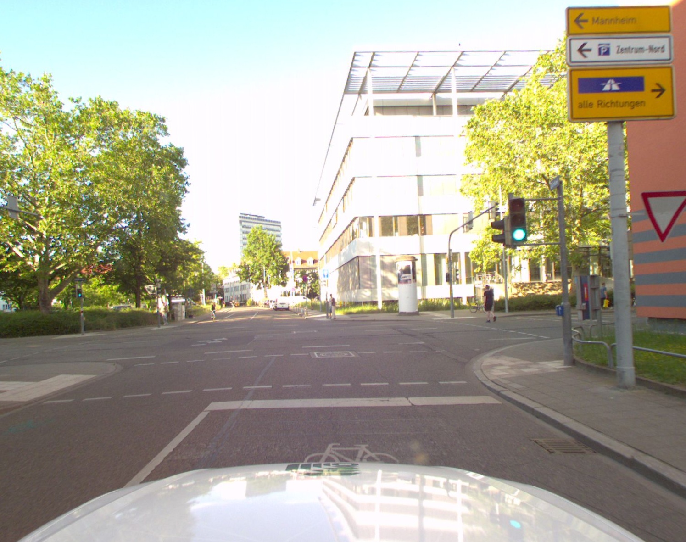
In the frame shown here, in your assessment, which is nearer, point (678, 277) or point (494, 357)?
point (494, 357)

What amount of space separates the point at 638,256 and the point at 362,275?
30639 mm

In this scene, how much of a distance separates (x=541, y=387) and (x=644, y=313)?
7.42 metres

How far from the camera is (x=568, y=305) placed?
8.79 meters

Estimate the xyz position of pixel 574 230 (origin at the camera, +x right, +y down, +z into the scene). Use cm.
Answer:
(1577, -268, 3192)

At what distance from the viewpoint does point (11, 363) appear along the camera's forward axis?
43.5ft

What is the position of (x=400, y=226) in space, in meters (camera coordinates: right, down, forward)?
(5.38, -4.17, 43.43)

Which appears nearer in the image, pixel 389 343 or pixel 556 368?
pixel 556 368

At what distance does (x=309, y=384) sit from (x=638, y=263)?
10.0 meters

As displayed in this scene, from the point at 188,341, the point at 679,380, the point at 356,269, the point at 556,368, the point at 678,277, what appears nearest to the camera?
the point at 679,380

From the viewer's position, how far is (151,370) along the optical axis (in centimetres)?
1058

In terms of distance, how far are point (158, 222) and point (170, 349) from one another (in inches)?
622

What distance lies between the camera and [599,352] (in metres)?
8.26

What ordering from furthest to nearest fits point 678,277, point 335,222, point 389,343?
point 335,222, point 389,343, point 678,277

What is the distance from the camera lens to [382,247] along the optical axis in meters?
42.8

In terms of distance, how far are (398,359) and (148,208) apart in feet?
75.4

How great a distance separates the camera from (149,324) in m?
32.1

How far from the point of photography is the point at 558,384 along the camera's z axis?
7023mm

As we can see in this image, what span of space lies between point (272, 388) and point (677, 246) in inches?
409

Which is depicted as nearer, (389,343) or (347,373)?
(347,373)

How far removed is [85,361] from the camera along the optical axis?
12.9 m

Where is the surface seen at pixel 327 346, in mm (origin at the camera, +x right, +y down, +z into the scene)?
(-531, 2297, 13603)

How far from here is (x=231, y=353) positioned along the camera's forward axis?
41.4ft
